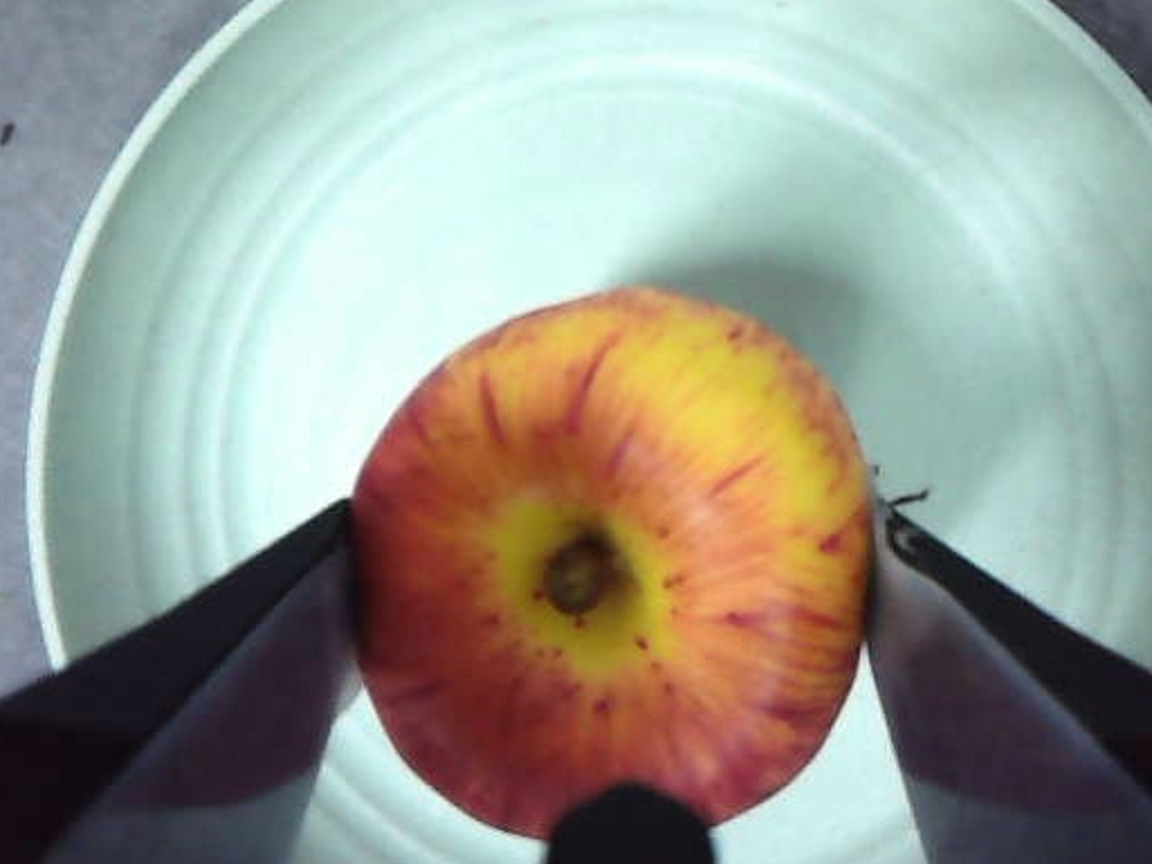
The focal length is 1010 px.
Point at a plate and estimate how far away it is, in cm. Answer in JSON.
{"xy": [735, 84], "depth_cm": 17.7}
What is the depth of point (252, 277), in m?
0.188
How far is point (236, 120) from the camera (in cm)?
17.8
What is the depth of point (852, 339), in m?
0.178
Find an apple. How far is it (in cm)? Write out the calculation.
Position in the image: (614, 506)
Endpoints: (358, 572), (868, 549)
Apparent size = sqrt((868 - 358)**2 + (572 - 549)**2) = 511 px
Actual size ~ 5.9 cm
Depth = focal length * actual size / apparent size = 1010 * 5.9 / 511 = 11.7 cm
